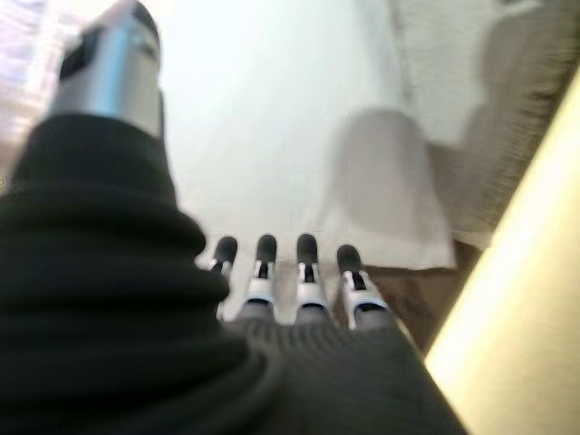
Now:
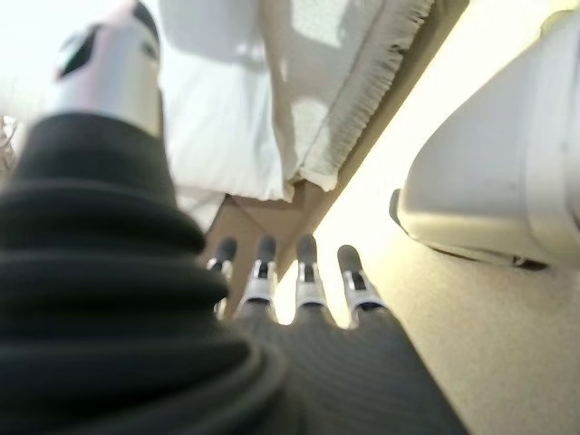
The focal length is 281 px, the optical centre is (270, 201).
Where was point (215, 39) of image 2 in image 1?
[366, 125]
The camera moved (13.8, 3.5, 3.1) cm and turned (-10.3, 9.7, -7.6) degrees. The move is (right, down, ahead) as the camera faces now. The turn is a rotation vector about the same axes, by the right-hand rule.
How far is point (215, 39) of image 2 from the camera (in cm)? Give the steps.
Same point in image 1: (366, 125)
Lens distortion: small
Without the rotation = (366, 125) rotated by (10.3, -9.7, 7.6) degrees = (332, 83)
Disparity in x = 332 - 215 = 117 px
Pixels from centre = 332 - 270 = 62 px
Depth = (focal length * move right - pixels from centre * move ahead) / disparity = (281 * 13.8 - 62 * 3.1) / 117 = (3877.8 - 192.2) / 117 = 3685.6 / 117 = 31.5 cm
